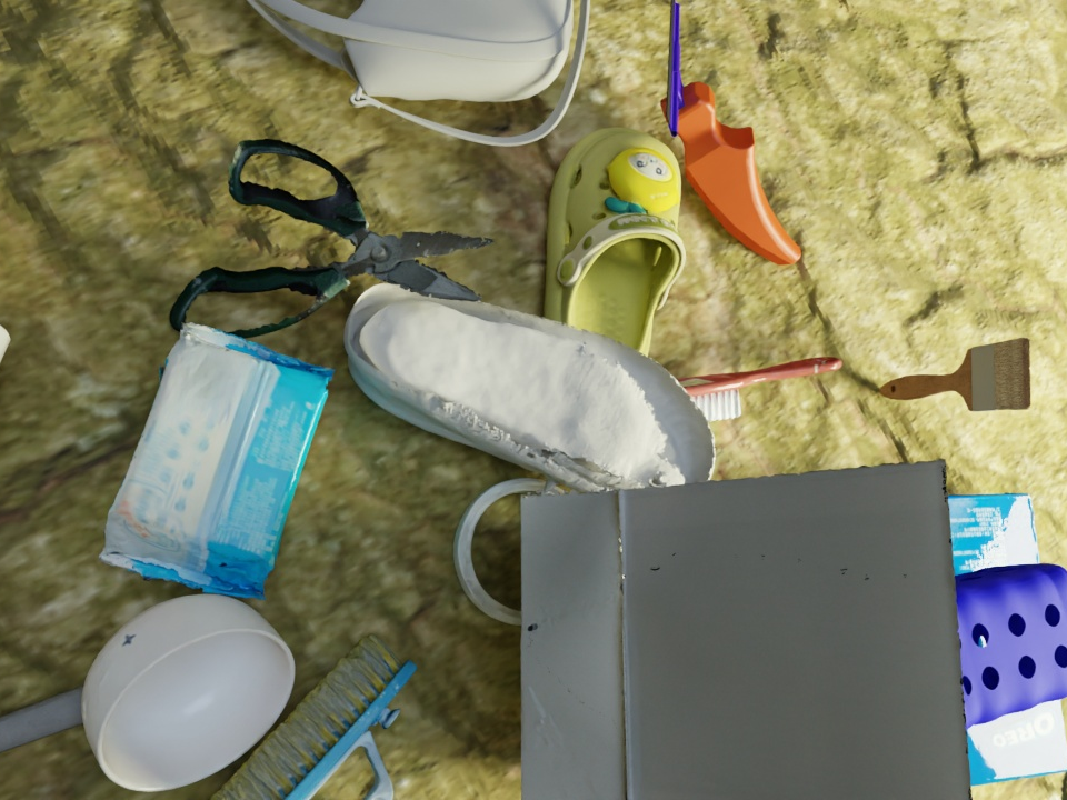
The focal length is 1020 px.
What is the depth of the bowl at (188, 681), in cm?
53.5
